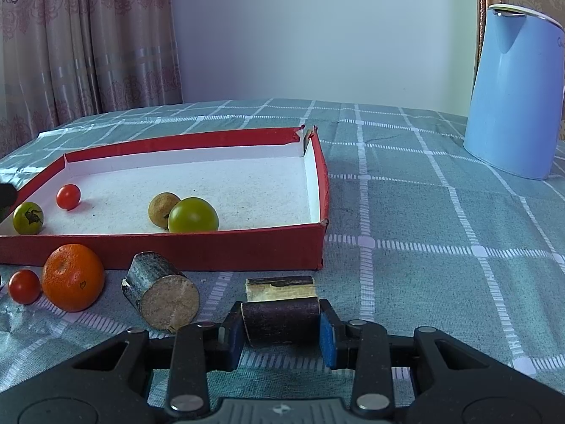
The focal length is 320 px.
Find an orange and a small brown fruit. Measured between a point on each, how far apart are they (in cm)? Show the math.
Orange: at (73, 277), depth ≈ 16.2 cm
Small brown fruit: at (162, 202), depth ≈ 23.4 cm
Offset in the image plane ≈ 6.1 cm
Depth offset = 23.4 - 16.2 = 7.2 cm
Total distance = sqrt(offset in the image plane^2 + depth offset^2) = sqrt(6.1^2 + 7.2^2) = 9.4 cm
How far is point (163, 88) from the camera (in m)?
1.30
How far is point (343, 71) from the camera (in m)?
1.01
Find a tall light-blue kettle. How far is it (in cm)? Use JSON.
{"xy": [518, 93], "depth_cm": 29.4}
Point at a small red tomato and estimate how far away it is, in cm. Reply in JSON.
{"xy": [23, 285], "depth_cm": 16.7}
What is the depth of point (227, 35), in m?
1.10
